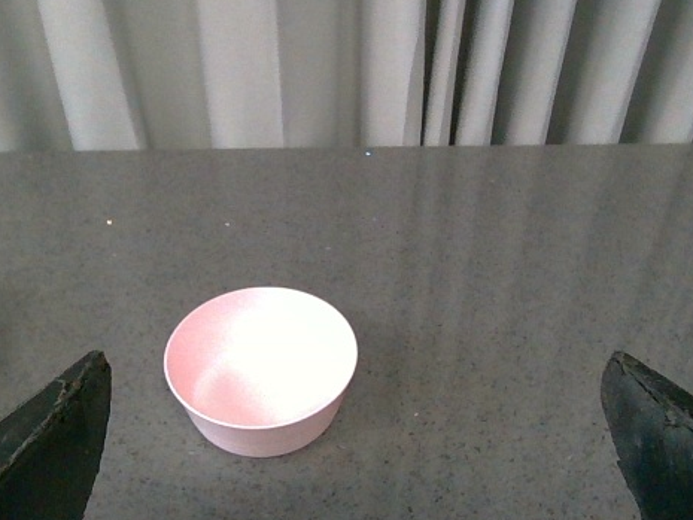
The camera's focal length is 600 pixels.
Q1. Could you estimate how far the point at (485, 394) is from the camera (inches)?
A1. around 16.3 in

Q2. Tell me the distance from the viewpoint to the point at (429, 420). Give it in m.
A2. around 0.393 m

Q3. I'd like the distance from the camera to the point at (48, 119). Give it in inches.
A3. around 27.8 in

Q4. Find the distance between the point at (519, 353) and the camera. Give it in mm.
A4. around 447 mm

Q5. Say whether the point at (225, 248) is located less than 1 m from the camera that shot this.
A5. yep

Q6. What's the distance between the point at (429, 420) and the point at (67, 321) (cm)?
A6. around 28.3 cm

